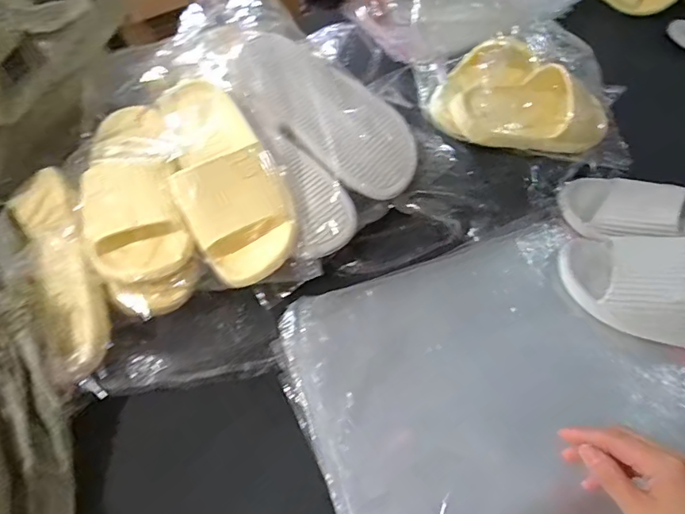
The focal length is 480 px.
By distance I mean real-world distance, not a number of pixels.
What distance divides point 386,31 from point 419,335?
27.14 inches

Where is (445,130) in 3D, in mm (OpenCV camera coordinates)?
(130, -158, 576)

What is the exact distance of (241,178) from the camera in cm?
51.5

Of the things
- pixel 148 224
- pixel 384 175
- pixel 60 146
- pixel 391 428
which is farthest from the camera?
pixel 60 146

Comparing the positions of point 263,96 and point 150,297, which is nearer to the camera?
point 150,297

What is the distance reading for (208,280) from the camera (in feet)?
1.742

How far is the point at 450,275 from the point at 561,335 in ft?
0.452

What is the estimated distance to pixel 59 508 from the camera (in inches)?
17.17

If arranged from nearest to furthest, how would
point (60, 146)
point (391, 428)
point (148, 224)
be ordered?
1. point (391, 428)
2. point (148, 224)
3. point (60, 146)

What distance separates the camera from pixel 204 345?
0.526m

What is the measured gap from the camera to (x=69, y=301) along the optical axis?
50.6 cm

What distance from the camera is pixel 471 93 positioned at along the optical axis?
1.804 feet

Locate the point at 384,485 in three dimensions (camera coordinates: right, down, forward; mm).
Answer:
(38, 195, 421)

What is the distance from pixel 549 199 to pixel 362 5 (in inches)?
23.76

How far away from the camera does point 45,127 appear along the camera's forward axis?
66.0 cm

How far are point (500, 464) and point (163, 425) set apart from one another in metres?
0.347

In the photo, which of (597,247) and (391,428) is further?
(597,247)

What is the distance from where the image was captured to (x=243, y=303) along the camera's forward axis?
555mm

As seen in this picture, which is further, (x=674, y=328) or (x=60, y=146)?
(x=60, y=146)

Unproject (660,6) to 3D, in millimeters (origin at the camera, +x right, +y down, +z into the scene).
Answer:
(759, -598, 1020)

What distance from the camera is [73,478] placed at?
452 mm

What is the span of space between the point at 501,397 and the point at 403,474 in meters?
0.125

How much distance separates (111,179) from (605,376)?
0.553 meters
